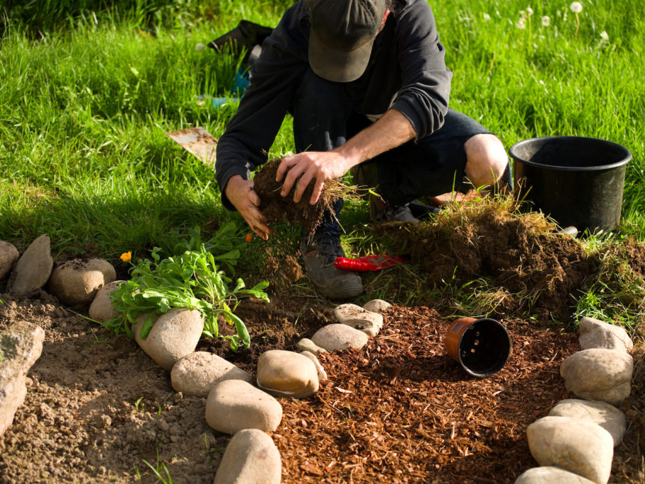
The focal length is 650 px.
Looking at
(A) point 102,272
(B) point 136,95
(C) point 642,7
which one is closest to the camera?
(A) point 102,272

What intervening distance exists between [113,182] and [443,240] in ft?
6.44

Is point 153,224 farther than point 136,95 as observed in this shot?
No

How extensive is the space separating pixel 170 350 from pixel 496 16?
4.37 meters

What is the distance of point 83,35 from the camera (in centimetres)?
501

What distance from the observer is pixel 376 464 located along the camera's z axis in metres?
2.17

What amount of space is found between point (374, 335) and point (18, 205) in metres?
2.10

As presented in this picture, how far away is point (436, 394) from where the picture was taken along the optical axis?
248 centimetres

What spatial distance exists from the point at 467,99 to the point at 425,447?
3.10m

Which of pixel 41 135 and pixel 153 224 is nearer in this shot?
pixel 153 224

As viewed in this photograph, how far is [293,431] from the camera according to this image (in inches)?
89.6

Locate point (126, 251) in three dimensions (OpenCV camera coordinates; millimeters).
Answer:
(-976, 48, 3238)

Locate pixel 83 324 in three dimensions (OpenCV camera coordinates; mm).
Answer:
(-1020, 352, 2785)

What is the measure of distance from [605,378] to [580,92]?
2797 millimetres

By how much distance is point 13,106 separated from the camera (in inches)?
166

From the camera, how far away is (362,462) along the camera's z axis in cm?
218

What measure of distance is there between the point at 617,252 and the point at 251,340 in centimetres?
173

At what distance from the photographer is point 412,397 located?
2.47 metres

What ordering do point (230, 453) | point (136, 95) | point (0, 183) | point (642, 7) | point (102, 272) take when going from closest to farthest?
point (230, 453)
point (102, 272)
point (0, 183)
point (136, 95)
point (642, 7)

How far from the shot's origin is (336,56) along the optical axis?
2.77m

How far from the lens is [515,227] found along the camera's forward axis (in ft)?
10.0

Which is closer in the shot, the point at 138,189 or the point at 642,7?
the point at 138,189

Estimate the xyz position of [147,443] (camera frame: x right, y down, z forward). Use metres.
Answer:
(-0.59, 0.68, 2.19)
